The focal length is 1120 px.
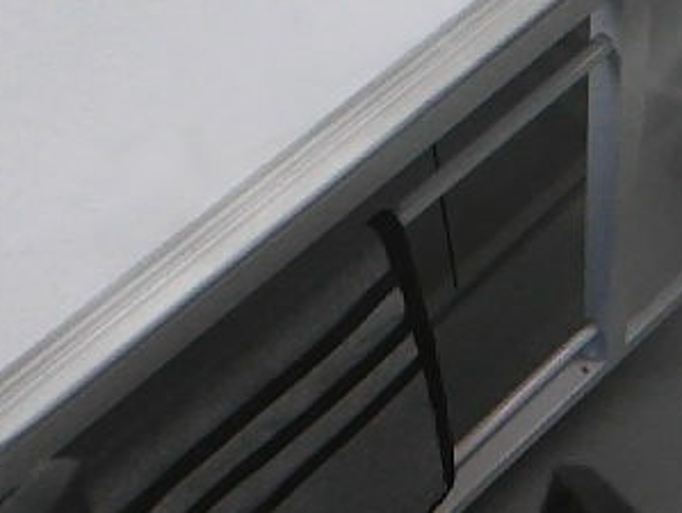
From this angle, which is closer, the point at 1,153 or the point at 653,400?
the point at 1,153

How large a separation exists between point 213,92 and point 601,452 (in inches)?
36.10

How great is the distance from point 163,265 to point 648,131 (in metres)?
0.351

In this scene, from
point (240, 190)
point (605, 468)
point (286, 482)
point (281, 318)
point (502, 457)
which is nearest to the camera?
point (240, 190)

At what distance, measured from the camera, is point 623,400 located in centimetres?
120.1

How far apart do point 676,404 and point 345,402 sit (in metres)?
0.750

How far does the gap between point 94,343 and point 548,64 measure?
26.1cm

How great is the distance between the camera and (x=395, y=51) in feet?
1.230

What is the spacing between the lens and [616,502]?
0.106 m

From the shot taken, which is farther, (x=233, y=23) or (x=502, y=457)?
(x=502, y=457)

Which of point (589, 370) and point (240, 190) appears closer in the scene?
point (240, 190)

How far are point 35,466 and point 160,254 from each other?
7.8cm

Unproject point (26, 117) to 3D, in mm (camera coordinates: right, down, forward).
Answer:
(-91, -40, 322)

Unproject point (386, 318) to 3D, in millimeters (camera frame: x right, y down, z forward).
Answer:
(21, 28, 513)

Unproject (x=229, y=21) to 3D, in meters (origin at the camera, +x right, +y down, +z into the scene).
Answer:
(-0.035, -0.073, 0.346)

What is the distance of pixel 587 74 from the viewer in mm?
545

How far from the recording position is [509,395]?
0.725 m

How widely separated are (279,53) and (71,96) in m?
0.068

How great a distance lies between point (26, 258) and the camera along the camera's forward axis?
12.94 inches

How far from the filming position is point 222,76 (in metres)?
0.348

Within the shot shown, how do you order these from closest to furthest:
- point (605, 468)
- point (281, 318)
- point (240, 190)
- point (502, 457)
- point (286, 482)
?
1. point (240, 190)
2. point (281, 318)
3. point (286, 482)
4. point (502, 457)
5. point (605, 468)

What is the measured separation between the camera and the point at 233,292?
0.375 meters

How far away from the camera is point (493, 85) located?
0.426 metres
